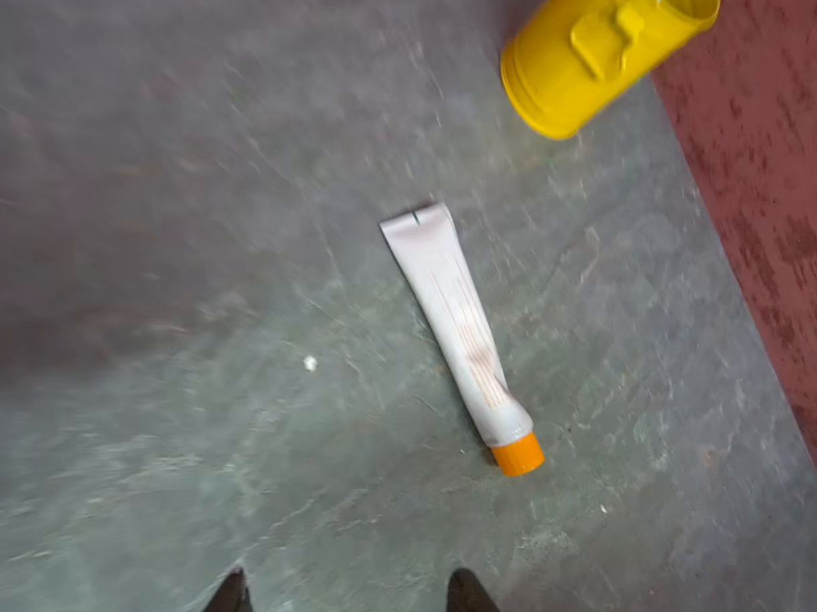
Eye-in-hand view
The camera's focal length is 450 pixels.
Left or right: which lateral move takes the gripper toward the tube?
right
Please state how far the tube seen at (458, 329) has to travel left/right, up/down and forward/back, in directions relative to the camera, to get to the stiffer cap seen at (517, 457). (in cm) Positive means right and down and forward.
[3.4, 7.3, -0.9]
